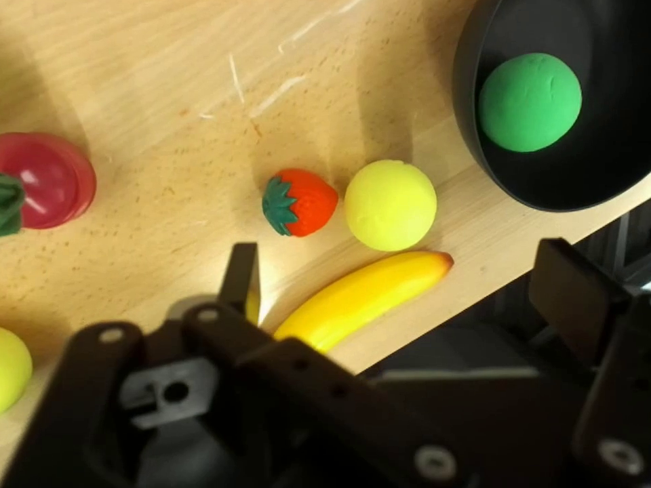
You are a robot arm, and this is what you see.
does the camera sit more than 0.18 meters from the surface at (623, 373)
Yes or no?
no

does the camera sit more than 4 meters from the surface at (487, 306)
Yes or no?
no

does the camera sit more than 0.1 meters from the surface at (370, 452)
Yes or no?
no

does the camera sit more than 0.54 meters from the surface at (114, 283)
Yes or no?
no

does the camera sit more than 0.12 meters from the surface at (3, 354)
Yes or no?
yes

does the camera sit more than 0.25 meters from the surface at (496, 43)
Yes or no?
yes

